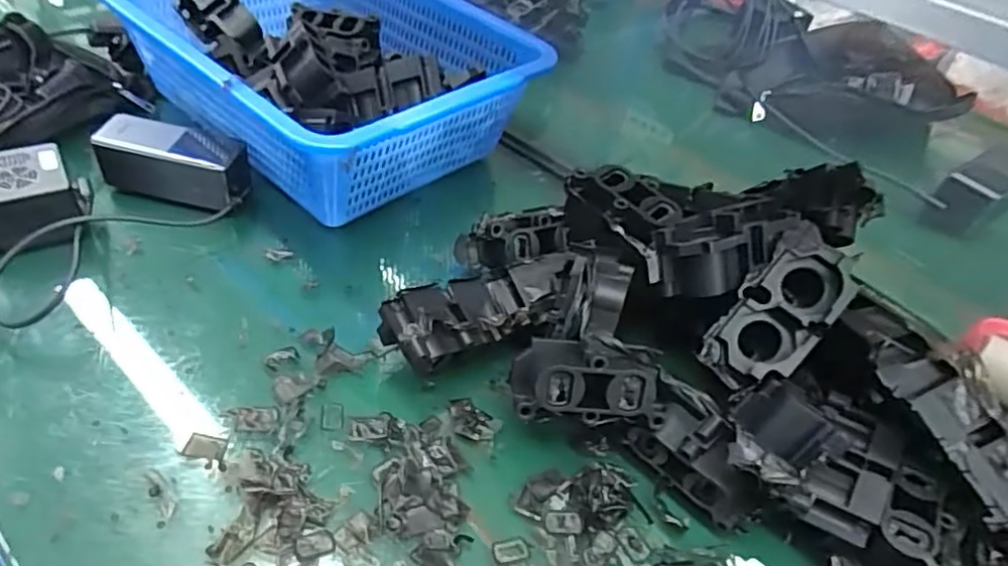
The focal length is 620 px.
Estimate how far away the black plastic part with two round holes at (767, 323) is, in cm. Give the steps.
Endpoints: (835, 251), (734, 381)
Physical size ≈ 11.2 cm
Size in the image = √((835 - 734)² + (381 - 251)²) = 165 px
Depth = focal length · physical size / size in the image = 620 · 11.2 / 165 = 42.1 cm
